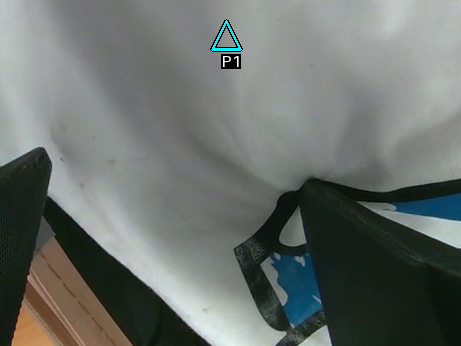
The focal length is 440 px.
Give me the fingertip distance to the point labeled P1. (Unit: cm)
Something like 5.3 centimetres.
